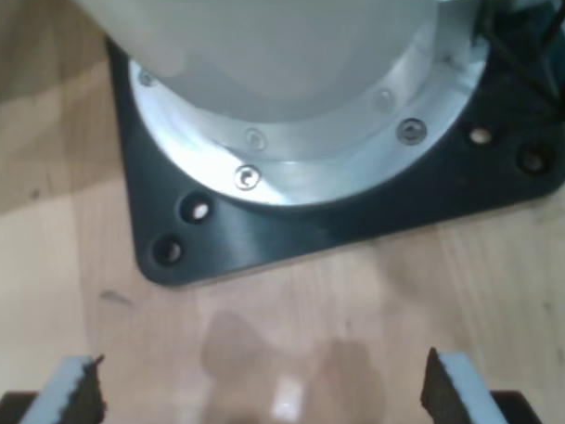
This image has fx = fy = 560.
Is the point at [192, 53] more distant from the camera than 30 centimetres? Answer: nope
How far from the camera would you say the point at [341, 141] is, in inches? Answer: 6.9 inches
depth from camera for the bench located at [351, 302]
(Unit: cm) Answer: 18.4 centimetres
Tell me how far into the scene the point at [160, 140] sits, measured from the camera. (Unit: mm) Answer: 194 millimetres
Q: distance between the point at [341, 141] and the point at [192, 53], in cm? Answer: 6.8 centimetres
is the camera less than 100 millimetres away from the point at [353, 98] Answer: nope
